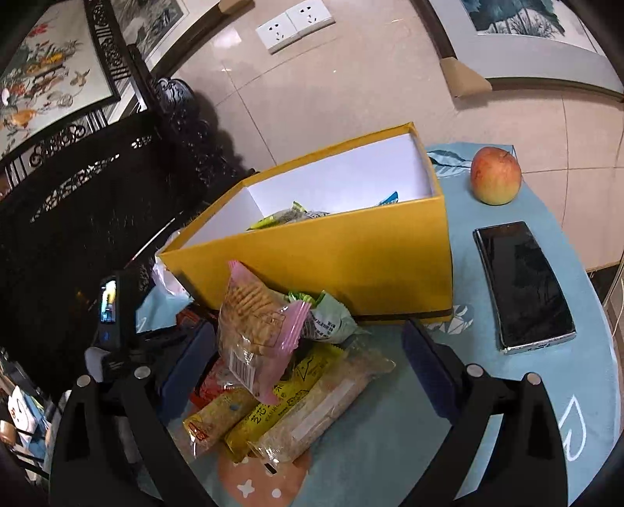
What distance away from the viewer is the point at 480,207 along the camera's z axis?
0.264 m

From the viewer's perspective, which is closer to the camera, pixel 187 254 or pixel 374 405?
pixel 374 405

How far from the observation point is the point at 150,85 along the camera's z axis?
1.424 feet

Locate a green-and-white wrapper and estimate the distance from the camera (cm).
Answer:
(332, 320), 17.5 cm

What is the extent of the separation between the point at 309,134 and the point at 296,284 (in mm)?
454

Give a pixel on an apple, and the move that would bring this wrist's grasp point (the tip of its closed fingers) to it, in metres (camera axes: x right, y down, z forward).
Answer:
(495,176), offset (0.227, -0.133, 0.087)

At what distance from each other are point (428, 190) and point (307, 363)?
0.968 ft

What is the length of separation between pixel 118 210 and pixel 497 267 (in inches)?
26.12

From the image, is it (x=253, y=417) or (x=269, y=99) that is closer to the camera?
(x=253, y=417)

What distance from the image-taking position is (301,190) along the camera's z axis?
402mm

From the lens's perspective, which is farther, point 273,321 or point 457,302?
point 457,302

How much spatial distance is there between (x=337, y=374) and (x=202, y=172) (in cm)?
62.6

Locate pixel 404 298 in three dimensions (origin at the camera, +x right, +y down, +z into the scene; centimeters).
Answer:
(7.4, 3.3, 17.4)

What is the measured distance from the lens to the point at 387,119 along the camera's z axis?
444mm

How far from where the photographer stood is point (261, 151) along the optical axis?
59.6 centimetres

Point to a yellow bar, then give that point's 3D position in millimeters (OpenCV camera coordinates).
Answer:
(285,402), at (-19, 117, 164)

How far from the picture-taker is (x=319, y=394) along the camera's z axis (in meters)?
0.153

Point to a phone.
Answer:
(523, 285)

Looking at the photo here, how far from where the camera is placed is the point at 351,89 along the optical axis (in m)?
0.424

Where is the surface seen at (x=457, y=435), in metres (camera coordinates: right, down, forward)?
(0.037, 0.045, 0.038)

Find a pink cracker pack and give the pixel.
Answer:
[257,332]

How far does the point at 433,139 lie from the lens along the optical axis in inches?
17.14
